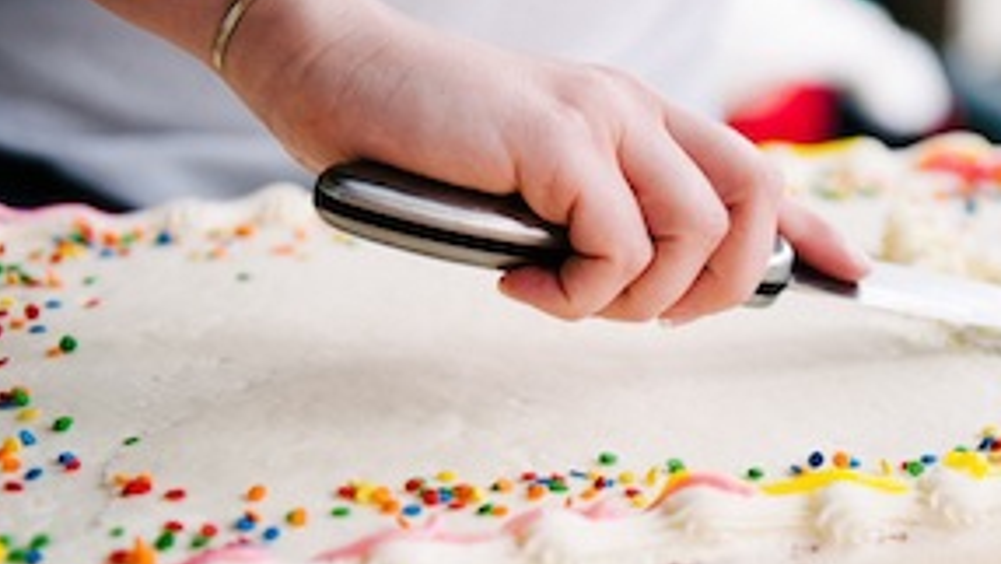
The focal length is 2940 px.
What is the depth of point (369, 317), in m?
0.947
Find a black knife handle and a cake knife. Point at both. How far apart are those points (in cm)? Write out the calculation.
Black knife handle: at (463, 222), depth: about 81.3 cm
Cake knife: at (547, 246), depth: about 82.8 cm
Difference in the image plane: about 2.3 cm
Depth difference = 82.8 - 81.3 = 1.5 cm
Straight-line distance = sqrt(difference in the image plane^2 + depth difference^2) = sqrt(2.3^2 + 1.5^2) = 2.7 cm
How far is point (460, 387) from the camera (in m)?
0.891
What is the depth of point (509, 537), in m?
0.792
